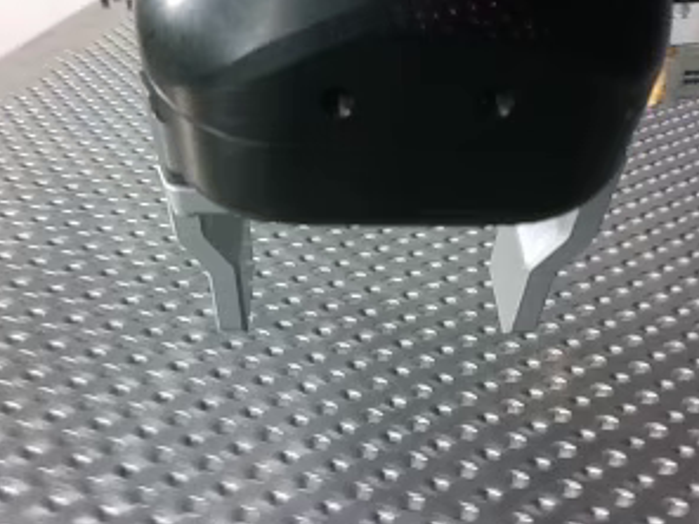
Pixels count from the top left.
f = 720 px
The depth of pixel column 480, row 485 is 11.1 inches.
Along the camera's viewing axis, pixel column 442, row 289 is 15.2 inches out.
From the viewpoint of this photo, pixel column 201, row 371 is 12.7 inches away.
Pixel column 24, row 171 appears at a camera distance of 18.3 inches.
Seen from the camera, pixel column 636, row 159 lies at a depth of 20.9 inches.
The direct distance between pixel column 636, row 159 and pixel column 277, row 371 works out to 13.3 inches.
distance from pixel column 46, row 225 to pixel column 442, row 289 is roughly 9.1 inches
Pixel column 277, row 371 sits 12.8 inches from the camera.
